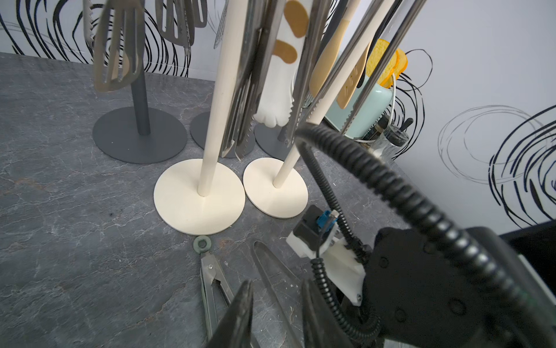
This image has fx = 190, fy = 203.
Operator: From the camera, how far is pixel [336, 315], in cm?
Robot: It's roughly 13.4 centimetres from the lens.
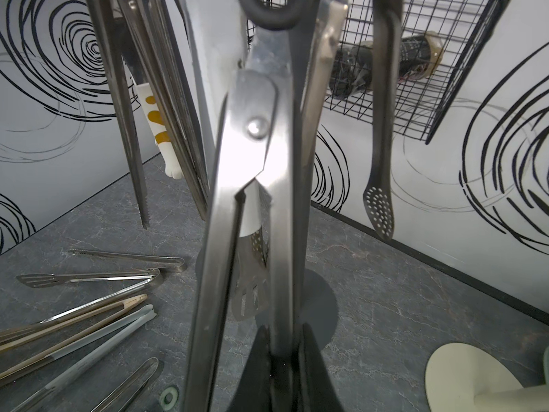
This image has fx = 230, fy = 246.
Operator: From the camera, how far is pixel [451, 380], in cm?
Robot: It's roughly 31.9 centimetres from the lens.
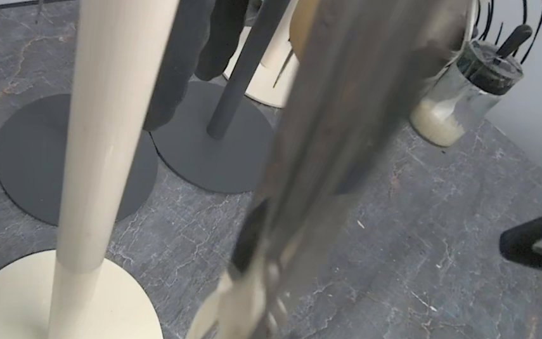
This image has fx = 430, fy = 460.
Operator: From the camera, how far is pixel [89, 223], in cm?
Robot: It's roughly 13.7 centimetres from the lens.
